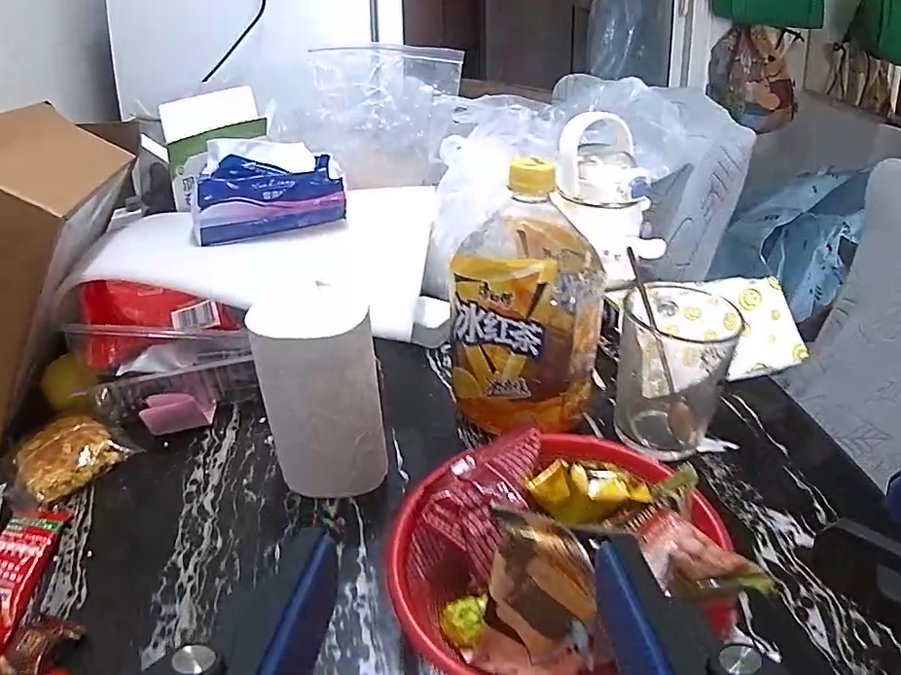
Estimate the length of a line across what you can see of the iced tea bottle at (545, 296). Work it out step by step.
True size ~ 10.1 cm
Edge pixels: (450, 296), (603, 296)
Apparent size = 603 - 450 = 153 px
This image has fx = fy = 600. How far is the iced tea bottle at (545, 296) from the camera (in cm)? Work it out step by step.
Depth = focal length * true size / apparent size = 600 * 10.1 / 153 = 39.6 cm
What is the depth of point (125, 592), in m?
0.32
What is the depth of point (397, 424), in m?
0.46
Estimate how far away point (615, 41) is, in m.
1.83
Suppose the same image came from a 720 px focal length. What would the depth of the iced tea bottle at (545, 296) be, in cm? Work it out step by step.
Depth = focal length * true size / apparent size = 720 * 10.1 / 153 = 47.5 cm
